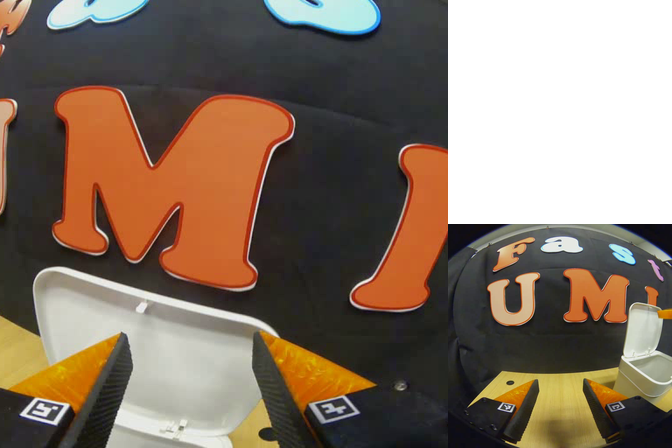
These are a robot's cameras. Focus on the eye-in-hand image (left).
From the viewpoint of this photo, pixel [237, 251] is 36.8 cm away.
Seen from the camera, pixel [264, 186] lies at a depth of 33.6 cm.
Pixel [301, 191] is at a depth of 33.3 cm.
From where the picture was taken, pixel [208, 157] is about 33.3 cm away.
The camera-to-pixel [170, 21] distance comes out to 28.5 cm.
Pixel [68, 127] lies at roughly 34.6 cm from the camera.
